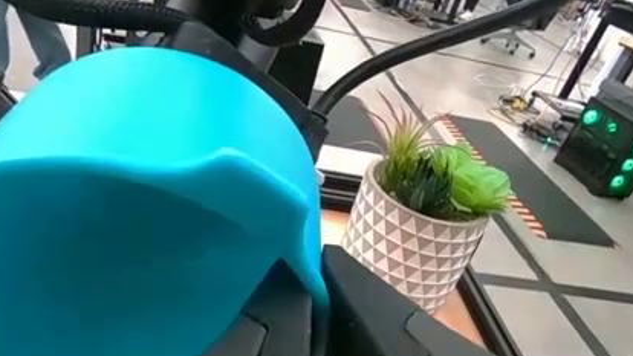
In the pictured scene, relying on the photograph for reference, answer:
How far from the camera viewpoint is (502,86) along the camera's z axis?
4.716 meters

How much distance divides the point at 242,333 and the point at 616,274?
2.743m

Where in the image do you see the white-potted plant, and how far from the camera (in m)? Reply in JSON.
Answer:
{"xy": [428, 213], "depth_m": 0.482}

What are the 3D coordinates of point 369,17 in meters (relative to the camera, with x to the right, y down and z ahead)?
(0.525, -1.636, 5.175)

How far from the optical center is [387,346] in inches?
2.58

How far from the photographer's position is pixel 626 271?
244.1cm

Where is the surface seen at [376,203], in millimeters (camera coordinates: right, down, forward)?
(58, 26, 492)

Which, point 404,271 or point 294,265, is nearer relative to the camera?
point 294,265

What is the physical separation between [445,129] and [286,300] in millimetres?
3522

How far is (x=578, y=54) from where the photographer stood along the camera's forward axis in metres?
4.183

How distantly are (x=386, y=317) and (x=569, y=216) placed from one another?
10.032 ft

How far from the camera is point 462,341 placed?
0.218 ft

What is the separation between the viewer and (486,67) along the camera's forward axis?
5234 millimetres

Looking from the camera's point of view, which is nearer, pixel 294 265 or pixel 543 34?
pixel 294 265

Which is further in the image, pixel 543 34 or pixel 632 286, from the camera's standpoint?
pixel 543 34

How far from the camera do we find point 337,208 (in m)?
0.668

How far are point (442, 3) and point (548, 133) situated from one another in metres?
2.332

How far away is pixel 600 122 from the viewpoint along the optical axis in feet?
10.672
